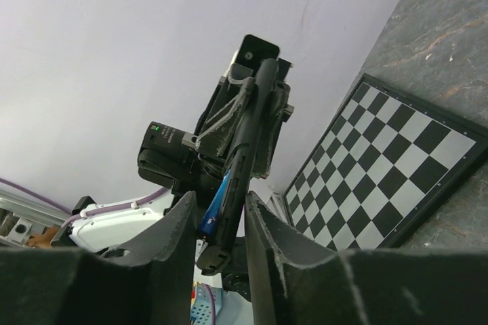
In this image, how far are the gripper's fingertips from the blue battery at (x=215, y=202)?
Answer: Approx. 0.007 meters.
